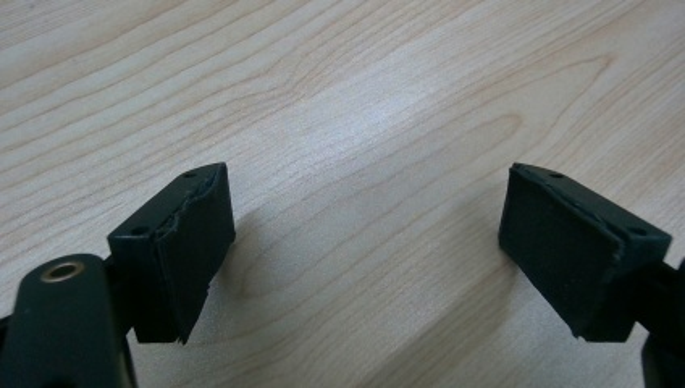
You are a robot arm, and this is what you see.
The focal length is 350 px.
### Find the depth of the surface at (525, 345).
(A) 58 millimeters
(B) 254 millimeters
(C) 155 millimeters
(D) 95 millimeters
D

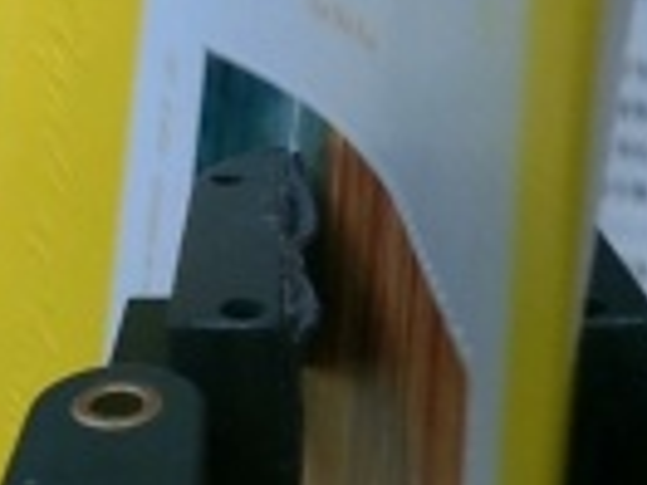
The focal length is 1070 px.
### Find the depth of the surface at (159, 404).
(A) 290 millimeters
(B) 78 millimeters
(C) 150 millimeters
B

